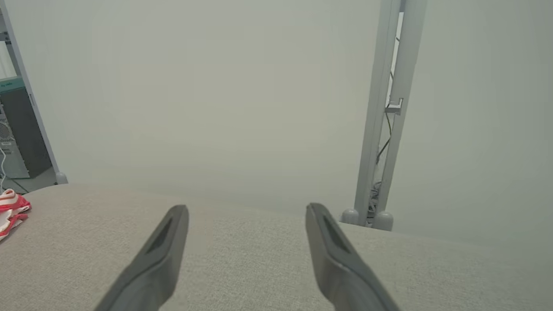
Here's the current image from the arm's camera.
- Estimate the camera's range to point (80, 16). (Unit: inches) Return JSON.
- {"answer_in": 28.4}
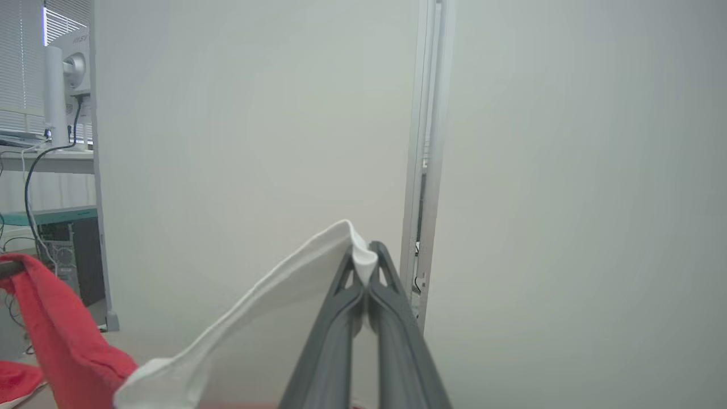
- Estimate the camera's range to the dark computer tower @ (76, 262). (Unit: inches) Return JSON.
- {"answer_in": 54.5}
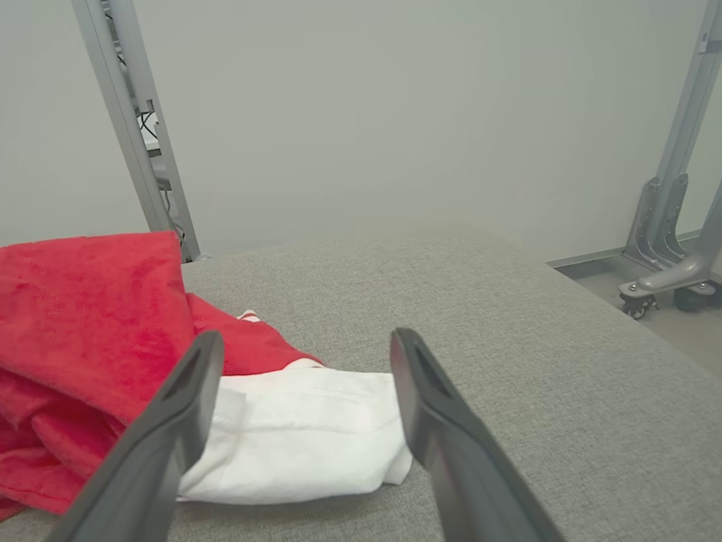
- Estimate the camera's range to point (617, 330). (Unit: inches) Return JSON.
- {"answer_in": 12.3}
